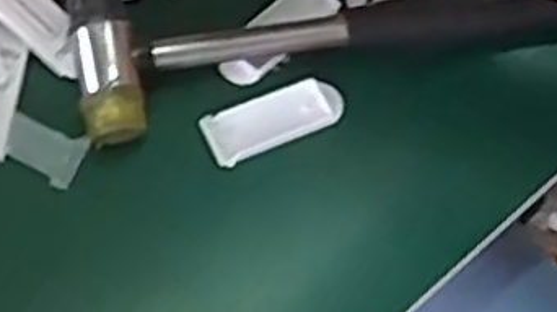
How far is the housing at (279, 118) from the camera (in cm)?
39.5
